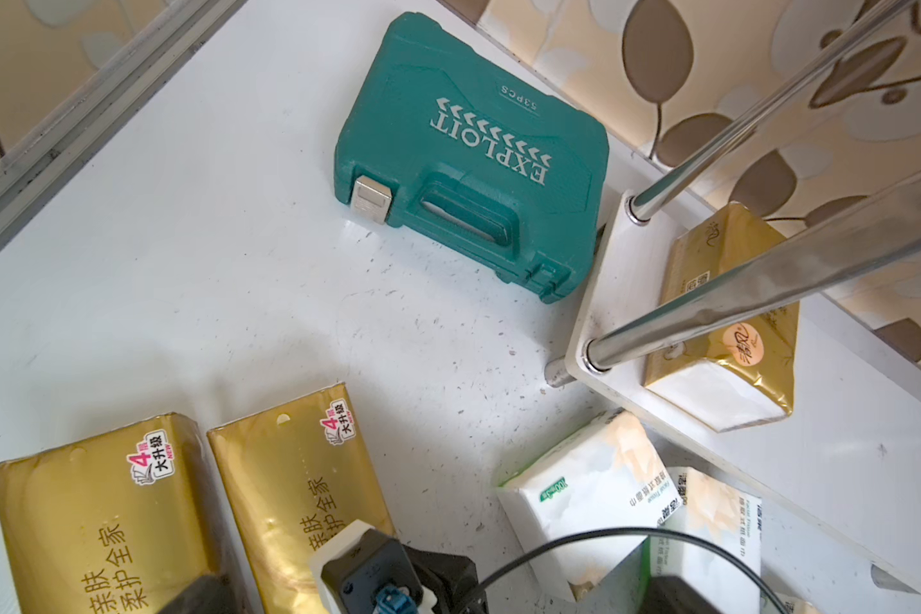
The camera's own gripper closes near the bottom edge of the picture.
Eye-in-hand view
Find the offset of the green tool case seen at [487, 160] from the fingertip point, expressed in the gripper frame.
2 inches right, 2 inches up and 14 inches forward to reach the green tool case seen at [487, 160].

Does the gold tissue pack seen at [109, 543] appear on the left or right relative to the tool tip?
That's left.

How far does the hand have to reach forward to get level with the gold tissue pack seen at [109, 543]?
Roughly 4 inches.

